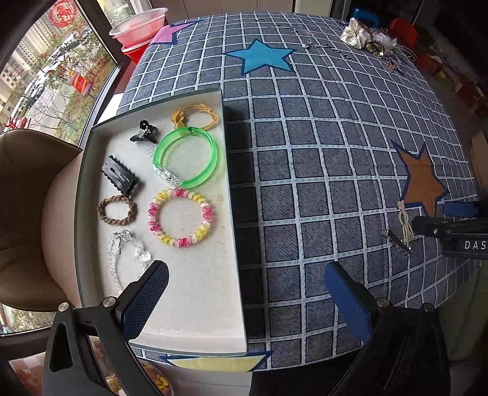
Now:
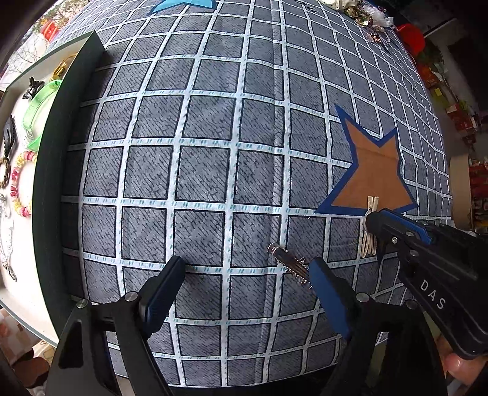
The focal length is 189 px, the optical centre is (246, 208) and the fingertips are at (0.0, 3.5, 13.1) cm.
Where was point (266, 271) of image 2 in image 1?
[383, 246]
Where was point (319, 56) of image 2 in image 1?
[371, 104]
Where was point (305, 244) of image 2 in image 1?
[396, 227]
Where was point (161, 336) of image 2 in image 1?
[326, 310]
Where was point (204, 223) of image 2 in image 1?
[351, 224]
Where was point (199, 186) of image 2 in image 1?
[343, 204]
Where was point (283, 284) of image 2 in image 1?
[391, 253]
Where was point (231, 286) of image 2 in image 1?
[368, 259]
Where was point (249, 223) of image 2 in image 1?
[371, 220]
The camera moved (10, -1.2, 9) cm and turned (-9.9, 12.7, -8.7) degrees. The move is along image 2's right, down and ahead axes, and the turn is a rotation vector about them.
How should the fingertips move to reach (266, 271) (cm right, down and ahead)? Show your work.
In image 1: (383, 246)
Lens distortion: too large to triangulate
Depth by eye ≈ 13.0 cm
Right of the camera ≈ 1.5 cm
Down from the camera ≈ 4.5 cm
From the fingertips = (right, down, depth) - fingertips = (1.5, 4.5, 13.0) - (0.0, 3.5, 13.1) = (1.5, 1.0, -0.1) cm
Between the fingers? yes
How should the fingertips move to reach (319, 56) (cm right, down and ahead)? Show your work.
In image 1: (371, 104)
Lens distortion: too large to triangulate
Depth by eye ≈ 14.5 cm
Right of the camera ≈ 8.0 cm
Down from the camera ≈ -16.7 cm
From the fingertips = (right, down, depth) - fingertips = (8.0, -16.7, 14.5) - (0.0, 3.5, 13.1) = (8.0, -20.2, 1.4) cm
Between the fingers? no
